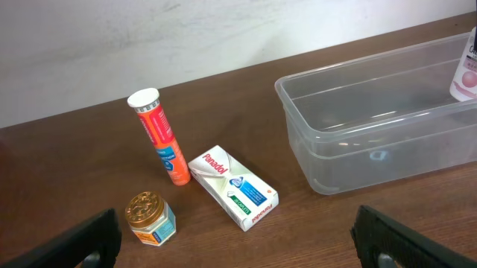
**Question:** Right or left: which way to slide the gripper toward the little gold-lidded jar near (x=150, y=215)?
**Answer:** Left.

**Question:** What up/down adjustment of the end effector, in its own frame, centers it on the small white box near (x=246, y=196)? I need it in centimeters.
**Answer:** 10.7 centimetres down.

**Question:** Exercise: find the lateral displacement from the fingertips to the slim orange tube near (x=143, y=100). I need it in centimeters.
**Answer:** 10.1 centimetres to the left.

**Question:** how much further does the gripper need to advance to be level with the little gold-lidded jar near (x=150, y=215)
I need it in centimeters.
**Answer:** 11.1 centimetres.

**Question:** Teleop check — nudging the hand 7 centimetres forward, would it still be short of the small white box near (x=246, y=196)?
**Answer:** Yes.

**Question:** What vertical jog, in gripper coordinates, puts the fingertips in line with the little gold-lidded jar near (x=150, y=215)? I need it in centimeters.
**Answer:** 10.8 centimetres down.

